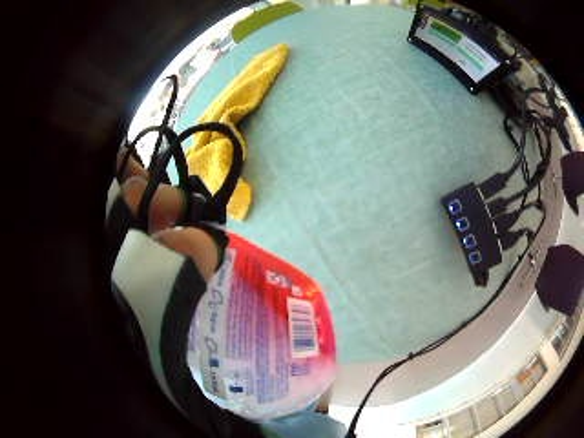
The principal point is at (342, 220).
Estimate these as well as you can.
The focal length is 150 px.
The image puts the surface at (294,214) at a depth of 0.168 meters.
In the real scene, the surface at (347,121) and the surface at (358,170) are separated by 0.057 meters, point to point.
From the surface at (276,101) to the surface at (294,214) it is 0.152 meters.
